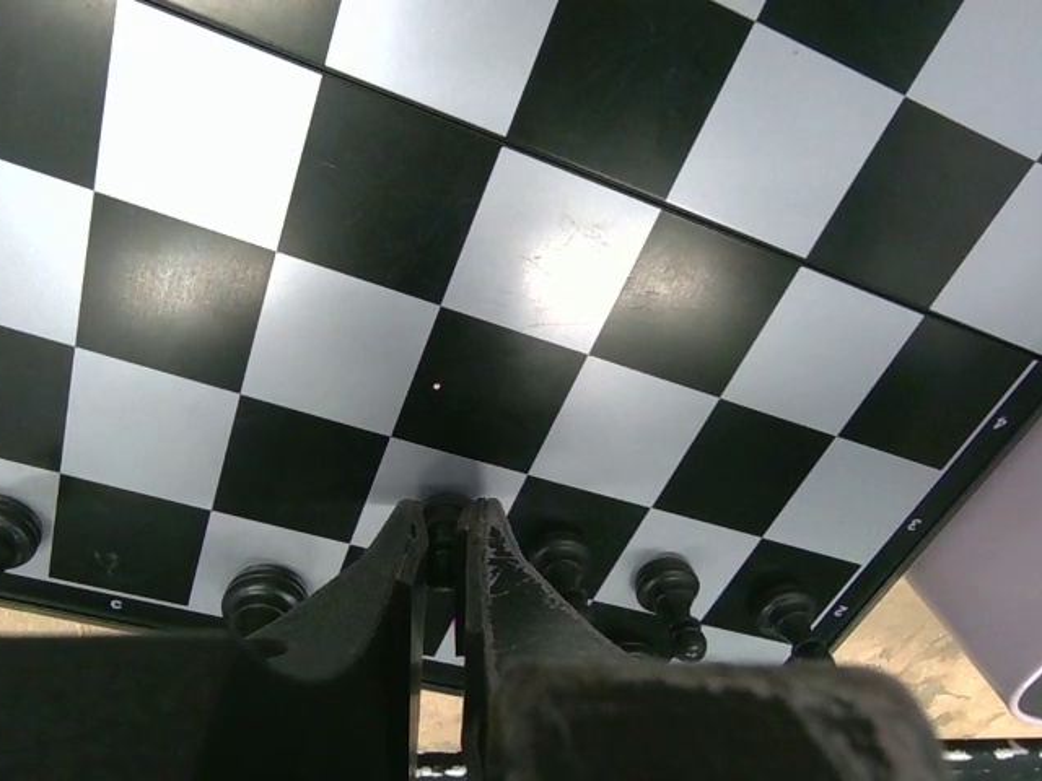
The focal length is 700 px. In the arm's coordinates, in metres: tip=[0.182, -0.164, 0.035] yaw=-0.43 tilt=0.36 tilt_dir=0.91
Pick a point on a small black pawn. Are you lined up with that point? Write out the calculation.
Small black pawn: pixel (668, 581)
Going straight down, the gripper lands at: (455, 490)
Error right in the image ≈ 0.051 m
Error up in the image ≈ -0.027 m
Image right, in the arm's axes = (cos(yaw), sin(yaw)) = (cos(-0.43), sin(-0.43)) = (0.909, -0.417)
Image up, in the arm's axes = (-sin(yaw), cos(yaw)) = (0.417, 0.909)
Move = error right · image right + error up · image up = 0.051 · (0.909, -0.417) + (-0.027) · (0.417, 0.909) = (0.035, -0.046) m
New position = tip + move = (0.182, -0.164) + (0.035, -0.046) = (0.217, -0.210) m
Length of the move = √(0.035² + (-0.046)²) = 0.058 m
Lined up (within 0.02 m)? 0.058 ≥ 0.02, so no
